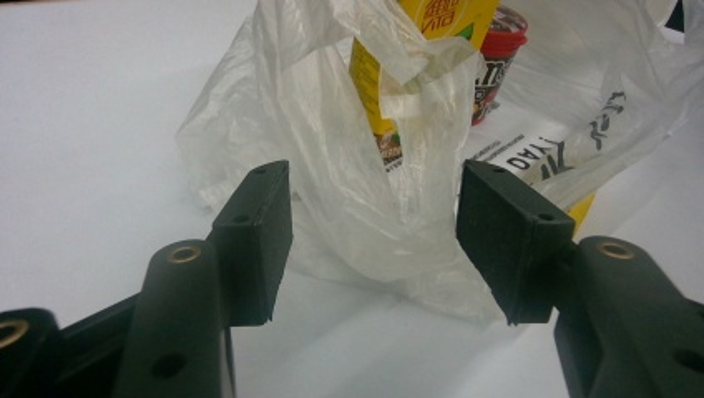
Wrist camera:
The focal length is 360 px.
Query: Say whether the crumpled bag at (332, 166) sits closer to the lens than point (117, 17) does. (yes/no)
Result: Yes.
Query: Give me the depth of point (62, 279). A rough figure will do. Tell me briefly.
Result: Close to 16 centimeters.
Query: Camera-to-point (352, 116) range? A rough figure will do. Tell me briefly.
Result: Maybe 16 centimeters.
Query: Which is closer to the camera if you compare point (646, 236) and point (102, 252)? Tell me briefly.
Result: Pretty sure it's point (102, 252).
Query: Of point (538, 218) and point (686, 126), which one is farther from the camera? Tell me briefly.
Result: Point (686, 126) is farther.
